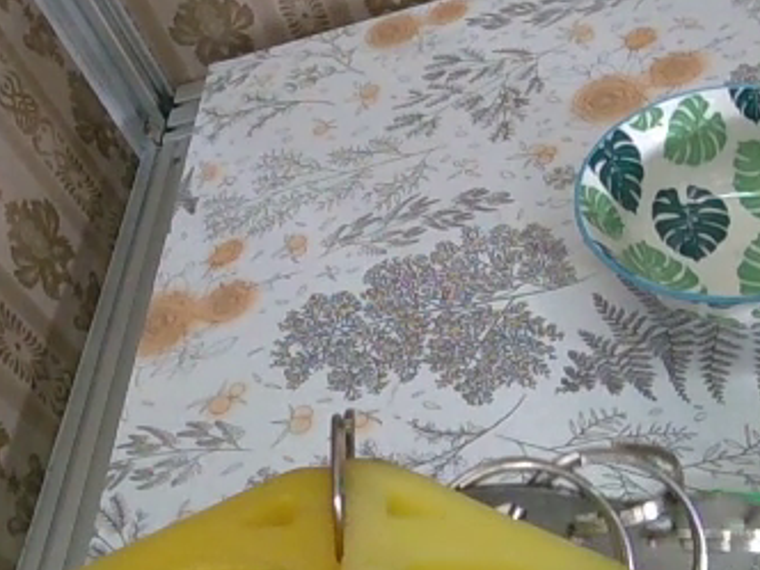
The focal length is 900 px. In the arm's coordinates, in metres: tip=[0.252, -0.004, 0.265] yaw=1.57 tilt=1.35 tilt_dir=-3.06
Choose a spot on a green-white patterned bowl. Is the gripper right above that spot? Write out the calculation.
Green-white patterned bowl: pixel (717, 202)
Spot straight below the gripper: below the picture
Offset right in the picture ~ 0.106 m
Offset up in the picture ~ 0.261 m
Picture right, in the arm's axes = (cos(yaw), sin(yaw)) = (cos(1.57), sin(1.57)) = (0.001, 1.000)
Picture up, in the arm's axes = (-sin(yaw), cos(yaw)) = (-1.000, 0.001)
Move = offset right * picture right + offset up * picture up = 0.106 * (0.001, 1.000) + 0.261 * (-1.000, 0.001) = (-0.261, 0.106) m
Target = tip + move = (0.252, -0.004) + (-0.261, 0.106) = (-0.009, 0.102) m
Length of the move = sqrt((-0.261)**2 + 0.106**2) = 0.282 m
Lined up (within 0.02 m)? 0.282 >= 0.02, so no
